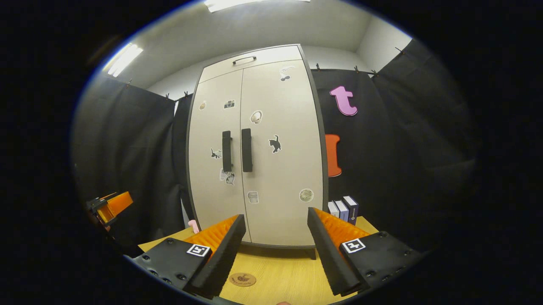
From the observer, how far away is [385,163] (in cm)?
75.2

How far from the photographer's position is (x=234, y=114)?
0.419 m

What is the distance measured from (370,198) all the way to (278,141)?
0.932 metres

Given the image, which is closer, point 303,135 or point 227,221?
point 227,221

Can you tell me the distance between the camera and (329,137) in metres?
0.847

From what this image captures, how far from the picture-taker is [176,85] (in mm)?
1188

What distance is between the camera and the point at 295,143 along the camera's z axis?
0.370m

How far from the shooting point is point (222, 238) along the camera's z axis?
3.52 inches

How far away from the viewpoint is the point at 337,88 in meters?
0.836

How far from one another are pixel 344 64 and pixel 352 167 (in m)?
1.260

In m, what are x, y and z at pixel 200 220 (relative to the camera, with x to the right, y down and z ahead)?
(-0.280, 0.283, 0.416)

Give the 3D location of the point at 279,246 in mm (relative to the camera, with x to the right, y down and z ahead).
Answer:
(23, 342, 353)

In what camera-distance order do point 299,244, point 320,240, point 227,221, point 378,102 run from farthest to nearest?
point 378,102 → point 299,244 → point 227,221 → point 320,240

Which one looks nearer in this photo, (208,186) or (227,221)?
(227,221)

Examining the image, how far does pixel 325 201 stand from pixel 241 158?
282 millimetres

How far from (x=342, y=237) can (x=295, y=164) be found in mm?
292

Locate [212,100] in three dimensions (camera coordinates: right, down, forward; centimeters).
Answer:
(-23.2, -24.4, 45.2)

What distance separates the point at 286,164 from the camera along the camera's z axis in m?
0.370

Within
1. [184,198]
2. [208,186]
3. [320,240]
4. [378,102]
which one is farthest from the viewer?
[184,198]

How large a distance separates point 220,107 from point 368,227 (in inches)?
43.80

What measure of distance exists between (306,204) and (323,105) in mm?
804

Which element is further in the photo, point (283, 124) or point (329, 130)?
point (329, 130)

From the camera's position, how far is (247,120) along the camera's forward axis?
0.405 m
